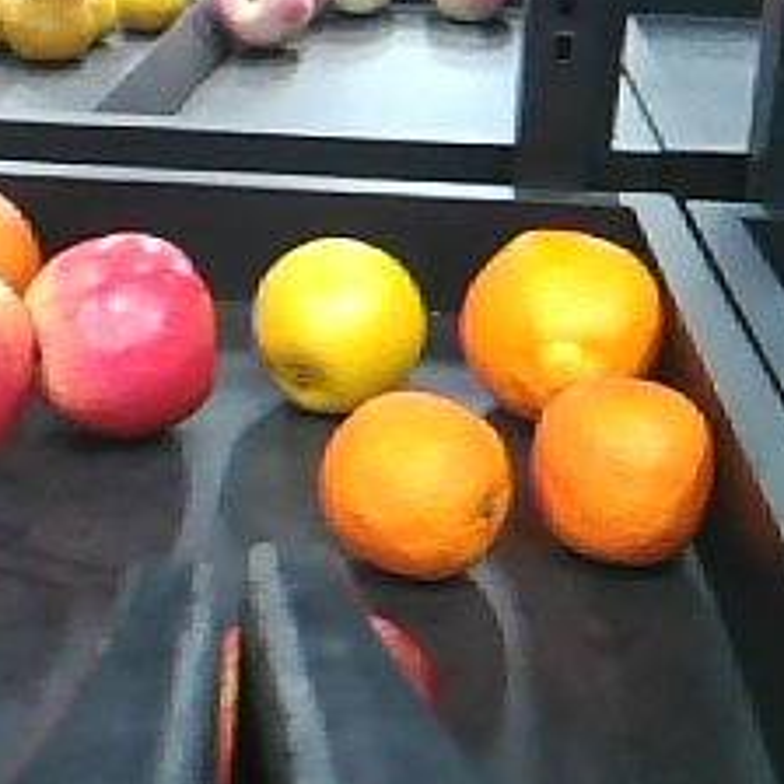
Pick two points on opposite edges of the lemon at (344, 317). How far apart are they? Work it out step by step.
True span ≈ 8.1 cm
Edges: (261, 360), (414, 283)
Span in pixels = sqrt((414 - 261)^2 + (360 - 283)^2) = 171 px
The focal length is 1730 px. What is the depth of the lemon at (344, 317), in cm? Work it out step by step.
Distance = focal length * true span / span in pixels = 1730 * 8.1 / 171 = 81.9 cm
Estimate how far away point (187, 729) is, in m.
0.095
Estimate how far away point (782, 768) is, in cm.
57.2
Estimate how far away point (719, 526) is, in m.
0.684
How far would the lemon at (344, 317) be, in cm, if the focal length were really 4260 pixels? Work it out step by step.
Distance = focal length * true span / span in pixels = 4260 * 8.1 / 171 = 201.8 cm
